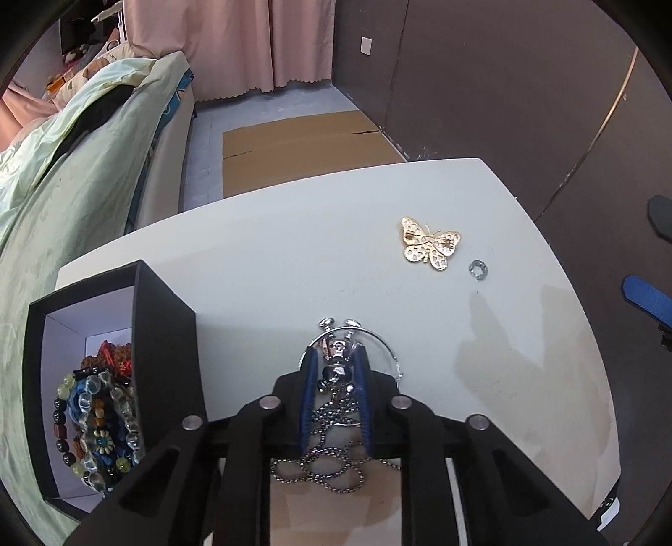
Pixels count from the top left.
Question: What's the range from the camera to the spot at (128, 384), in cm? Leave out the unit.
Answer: 9.5

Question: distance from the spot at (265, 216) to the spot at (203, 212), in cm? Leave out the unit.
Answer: 5.1

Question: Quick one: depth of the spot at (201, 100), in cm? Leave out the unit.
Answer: 101.0

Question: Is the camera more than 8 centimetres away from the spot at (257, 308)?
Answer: Yes.

